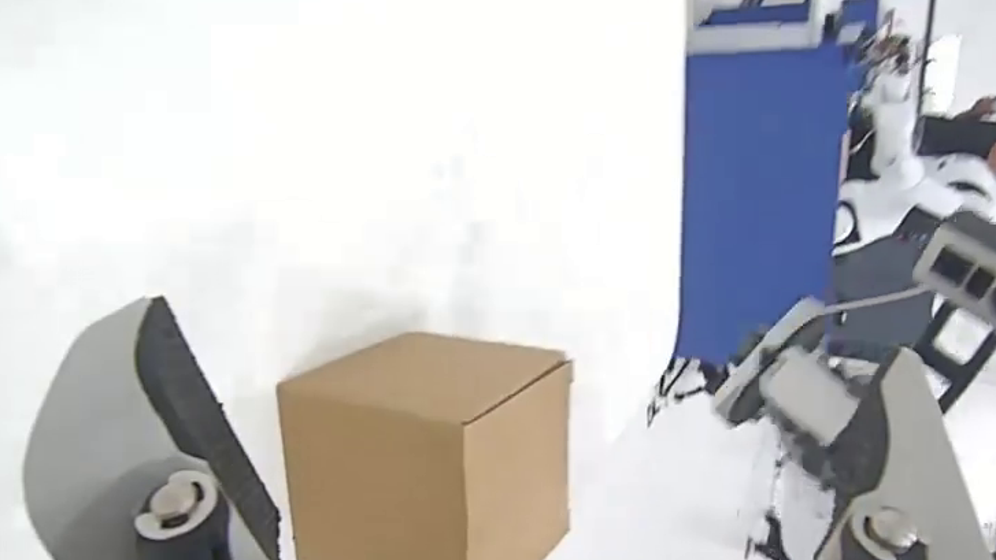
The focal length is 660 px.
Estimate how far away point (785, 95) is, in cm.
109.7
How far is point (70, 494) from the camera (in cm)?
7.9
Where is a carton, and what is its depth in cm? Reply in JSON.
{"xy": [426, 475], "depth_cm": 21.5}
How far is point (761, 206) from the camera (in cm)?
116.9
